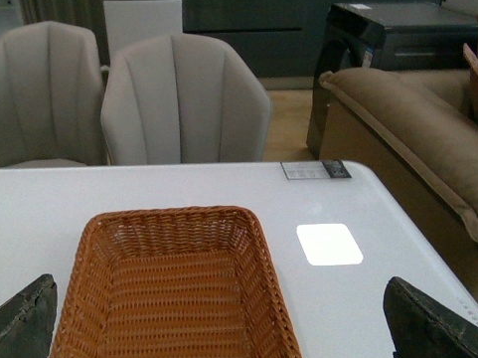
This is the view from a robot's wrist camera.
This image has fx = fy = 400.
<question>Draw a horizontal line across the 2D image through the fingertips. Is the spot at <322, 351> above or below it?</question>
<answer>below</answer>
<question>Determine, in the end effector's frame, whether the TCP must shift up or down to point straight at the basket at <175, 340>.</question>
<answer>down</answer>
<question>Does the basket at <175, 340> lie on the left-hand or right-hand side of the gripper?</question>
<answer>left</answer>
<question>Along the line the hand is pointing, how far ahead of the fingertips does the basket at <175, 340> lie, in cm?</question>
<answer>24.1</answer>
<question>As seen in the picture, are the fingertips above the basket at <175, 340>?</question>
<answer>yes</answer>
